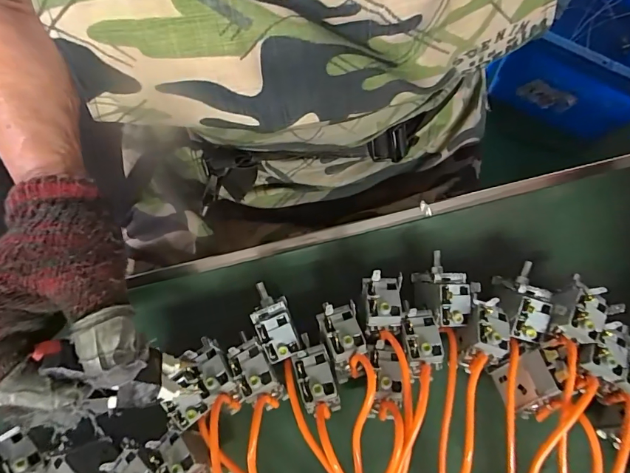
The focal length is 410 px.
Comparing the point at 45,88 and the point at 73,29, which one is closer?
the point at 73,29

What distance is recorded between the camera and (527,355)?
0.928 feet

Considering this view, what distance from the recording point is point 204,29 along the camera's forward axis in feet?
0.675

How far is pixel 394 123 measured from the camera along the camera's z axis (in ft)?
1.066

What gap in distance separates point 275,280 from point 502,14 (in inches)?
9.34

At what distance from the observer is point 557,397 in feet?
0.887

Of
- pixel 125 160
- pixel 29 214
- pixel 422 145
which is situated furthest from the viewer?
pixel 125 160

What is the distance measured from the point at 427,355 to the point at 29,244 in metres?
0.244

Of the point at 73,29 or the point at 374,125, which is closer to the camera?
the point at 73,29

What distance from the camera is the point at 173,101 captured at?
23.4 cm

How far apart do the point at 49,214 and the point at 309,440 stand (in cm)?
21.2

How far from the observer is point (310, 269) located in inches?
13.45

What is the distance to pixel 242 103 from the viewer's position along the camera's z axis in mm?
235

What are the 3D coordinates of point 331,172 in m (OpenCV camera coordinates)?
(0.015, -0.054, 0.353)

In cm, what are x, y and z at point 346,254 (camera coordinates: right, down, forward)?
(2.7, 1.5, 34.2)

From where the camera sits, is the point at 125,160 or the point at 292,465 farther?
the point at 125,160

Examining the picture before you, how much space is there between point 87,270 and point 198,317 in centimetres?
12.6

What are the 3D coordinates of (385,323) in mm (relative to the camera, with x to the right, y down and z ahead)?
(48, 59, 279)

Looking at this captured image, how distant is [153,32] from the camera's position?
0.657 feet

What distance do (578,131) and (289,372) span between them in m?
1.156

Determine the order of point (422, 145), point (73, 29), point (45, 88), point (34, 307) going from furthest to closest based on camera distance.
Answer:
point (422, 145) > point (45, 88) > point (34, 307) > point (73, 29)

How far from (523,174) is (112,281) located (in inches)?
50.91

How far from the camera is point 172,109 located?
24.0 centimetres
